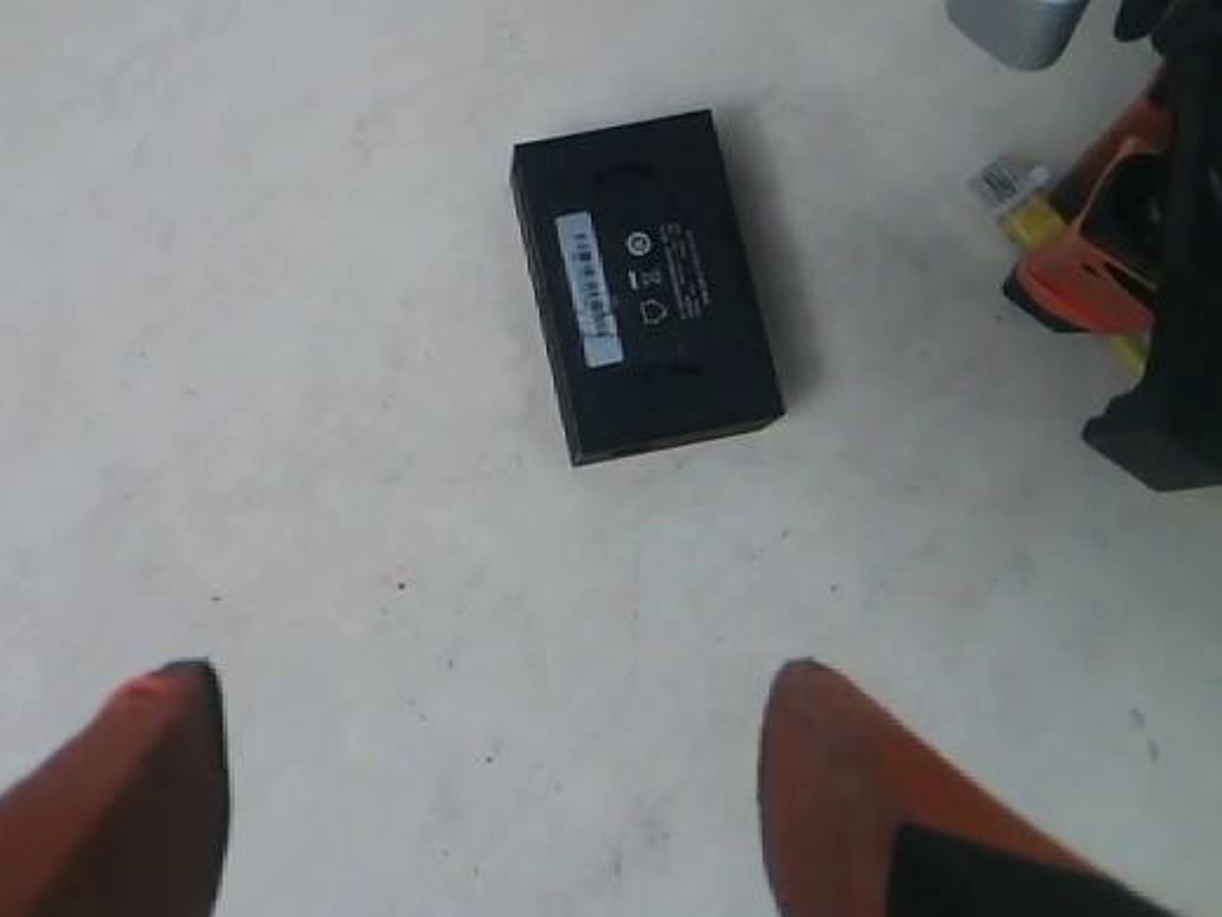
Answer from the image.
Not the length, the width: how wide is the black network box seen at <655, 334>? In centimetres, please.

5.3 cm

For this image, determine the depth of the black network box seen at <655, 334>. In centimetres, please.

28.8 cm

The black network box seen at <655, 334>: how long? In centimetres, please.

8.2 cm

